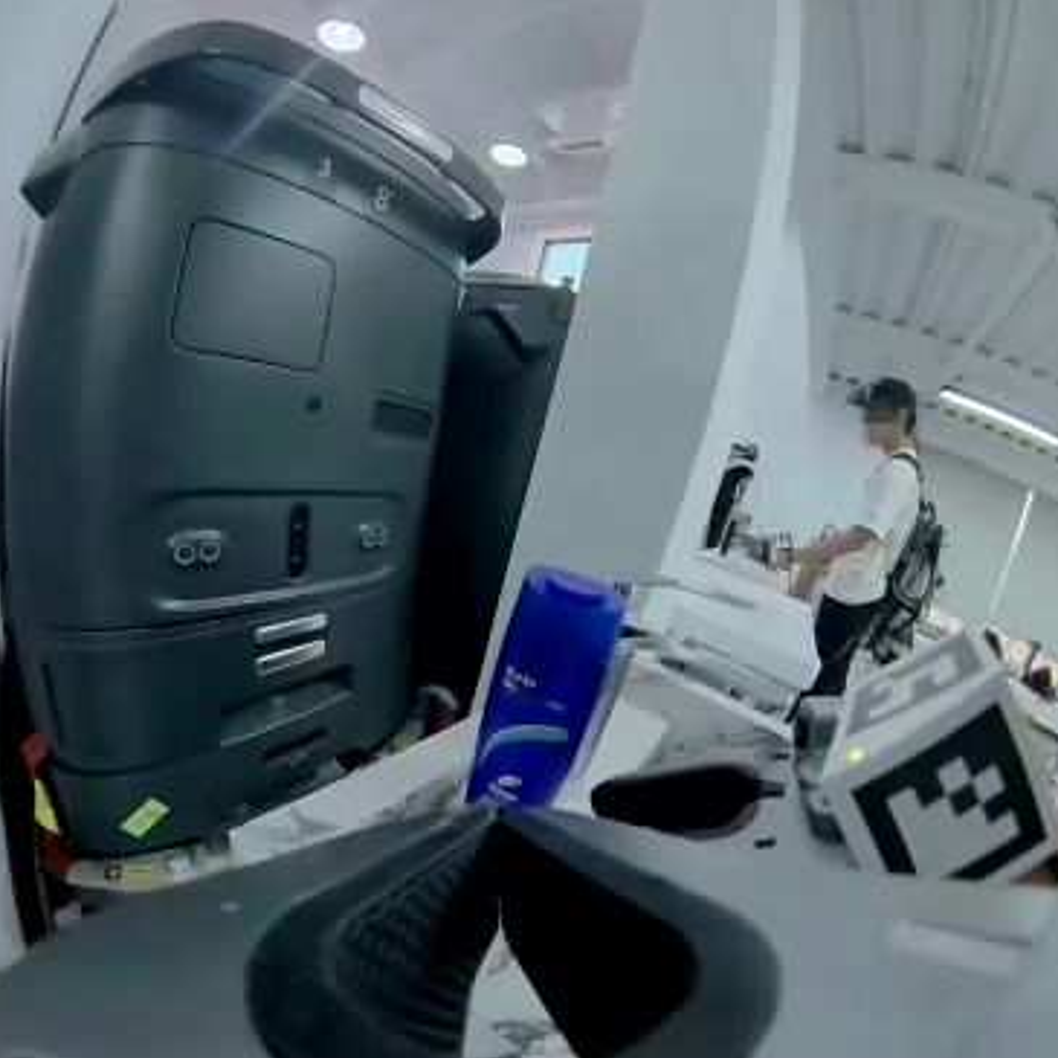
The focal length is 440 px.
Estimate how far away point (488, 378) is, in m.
0.815
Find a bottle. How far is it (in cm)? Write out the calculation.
Position in the image: (543, 688)
Endpoints: (494, 679), (597, 709)
Apparent size = sqrt((597 - 494)^2 + (709 - 679)^2) = 107 px
Actual size ≈ 5.3 cm
Distance from the camera = focal length * actual size / apparent size = 440 * 5.3 / 107 = 21.8 cm
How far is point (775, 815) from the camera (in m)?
0.142
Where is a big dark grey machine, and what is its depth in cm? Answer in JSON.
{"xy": [227, 436], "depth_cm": 37.1}
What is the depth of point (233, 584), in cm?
43.1
